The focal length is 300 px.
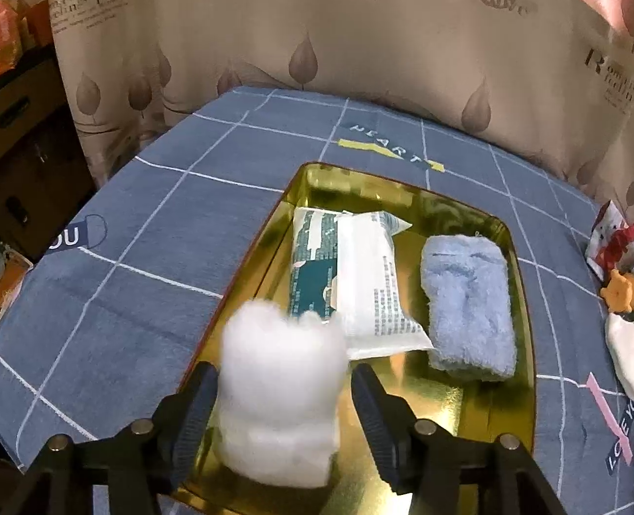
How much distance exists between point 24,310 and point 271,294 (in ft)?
0.704

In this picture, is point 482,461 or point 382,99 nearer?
point 482,461

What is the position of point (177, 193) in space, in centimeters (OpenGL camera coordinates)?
(-13.3, 6.5, -26.5)

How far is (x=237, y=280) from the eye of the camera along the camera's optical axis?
149mm

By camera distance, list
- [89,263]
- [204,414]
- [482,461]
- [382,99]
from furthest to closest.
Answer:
1. [382,99]
2. [89,263]
3. [204,414]
4. [482,461]

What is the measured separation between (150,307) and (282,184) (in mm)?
171

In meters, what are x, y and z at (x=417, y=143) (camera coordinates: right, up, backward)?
(0.142, 0.160, -0.385)

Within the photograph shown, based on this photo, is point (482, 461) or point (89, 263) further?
point (89, 263)

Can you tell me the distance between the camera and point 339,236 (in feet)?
0.639

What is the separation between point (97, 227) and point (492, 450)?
312mm

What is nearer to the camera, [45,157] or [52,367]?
[52,367]

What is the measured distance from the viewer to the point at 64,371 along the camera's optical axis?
14.0 cm

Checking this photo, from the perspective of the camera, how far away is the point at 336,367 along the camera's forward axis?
4.49 inches

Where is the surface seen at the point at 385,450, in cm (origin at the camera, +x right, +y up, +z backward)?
(2.1, -5.4, -7.1)

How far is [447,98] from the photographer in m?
0.400

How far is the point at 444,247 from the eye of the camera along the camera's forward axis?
0.674ft

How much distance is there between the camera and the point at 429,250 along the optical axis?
21.1cm

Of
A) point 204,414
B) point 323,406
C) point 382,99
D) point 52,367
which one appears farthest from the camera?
point 382,99

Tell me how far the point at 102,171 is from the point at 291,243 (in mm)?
564

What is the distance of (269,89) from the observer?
0.467m

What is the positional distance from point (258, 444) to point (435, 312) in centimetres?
12.7

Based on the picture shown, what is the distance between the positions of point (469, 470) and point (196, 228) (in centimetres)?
24.5

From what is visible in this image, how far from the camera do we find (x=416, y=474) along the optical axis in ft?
0.195
